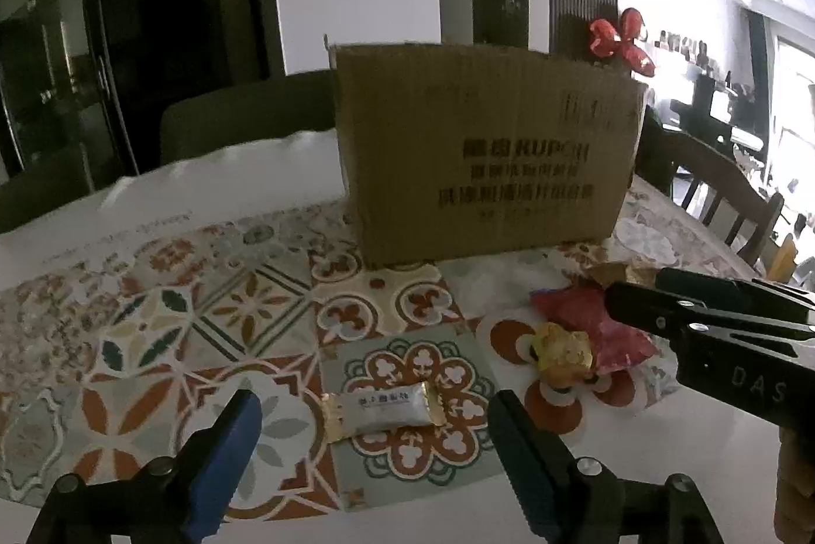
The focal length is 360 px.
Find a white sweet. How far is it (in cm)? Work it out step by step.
Location: (385, 409)
Endpoints: (323, 419), (442, 403)
Span in pixels = sqrt((442 - 323)^2 + (419 - 403)^2) = 120 px
True span ≈ 6.0 cm
Distance from the camera = focal length * true span / span in pixels = 360 * 6.0 / 120 = 18.0 cm
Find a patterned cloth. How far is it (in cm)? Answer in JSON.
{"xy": [145, 336], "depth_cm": 22.6}
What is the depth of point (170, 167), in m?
0.53
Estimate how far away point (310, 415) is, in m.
0.18
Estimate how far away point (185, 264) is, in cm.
29.1
